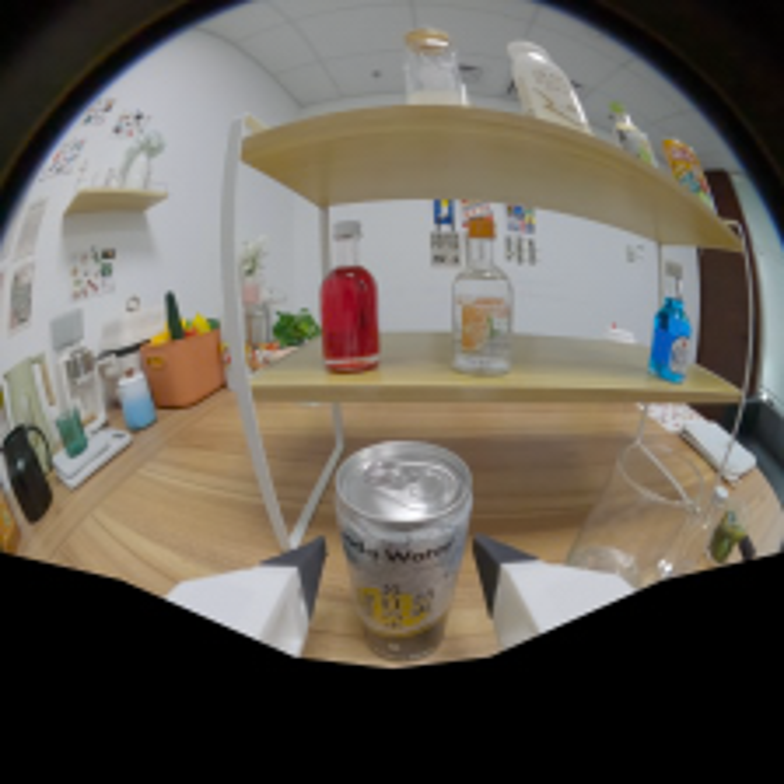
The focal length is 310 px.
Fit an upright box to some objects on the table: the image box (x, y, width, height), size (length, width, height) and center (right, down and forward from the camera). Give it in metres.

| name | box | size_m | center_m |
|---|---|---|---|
| silver soda water can | [336, 441, 136, 221] | [0.048, 0.043, 0.148] | [0.006, 0.101, 0.131] |

